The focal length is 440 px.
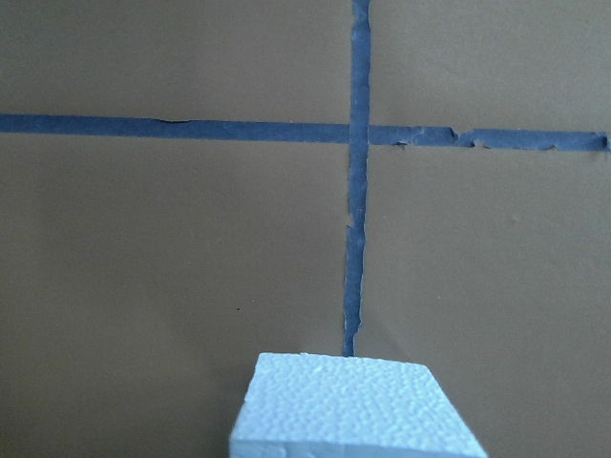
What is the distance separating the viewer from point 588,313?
22.9 centimetres

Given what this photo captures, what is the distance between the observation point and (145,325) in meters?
0.231

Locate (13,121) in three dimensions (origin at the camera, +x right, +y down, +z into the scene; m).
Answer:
(-0.154, -0.058, 0.233)

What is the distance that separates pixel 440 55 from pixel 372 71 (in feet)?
0.118

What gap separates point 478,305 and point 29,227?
0.238 meters

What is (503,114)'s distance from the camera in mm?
229

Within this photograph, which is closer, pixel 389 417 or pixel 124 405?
pixel 389 417

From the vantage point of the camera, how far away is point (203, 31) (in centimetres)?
23.2

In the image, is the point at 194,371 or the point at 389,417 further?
the point at 194,371

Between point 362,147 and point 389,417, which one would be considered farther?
point 362,147

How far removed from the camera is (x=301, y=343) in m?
0.230

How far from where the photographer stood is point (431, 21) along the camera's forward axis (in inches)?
9.07

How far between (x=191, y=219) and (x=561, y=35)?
21.5cm

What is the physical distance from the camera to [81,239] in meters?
0.232

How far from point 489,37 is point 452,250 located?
0.368ft

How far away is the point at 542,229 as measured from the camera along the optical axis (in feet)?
0.751

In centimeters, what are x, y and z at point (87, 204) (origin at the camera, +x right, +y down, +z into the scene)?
(-11.4, -1.4, 23.2)

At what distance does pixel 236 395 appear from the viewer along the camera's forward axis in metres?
0.230

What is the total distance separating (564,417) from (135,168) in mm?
258

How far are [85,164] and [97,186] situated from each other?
0.013 metres

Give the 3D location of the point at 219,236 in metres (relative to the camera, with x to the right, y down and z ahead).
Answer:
(-0.045, 0.002, 0.231)
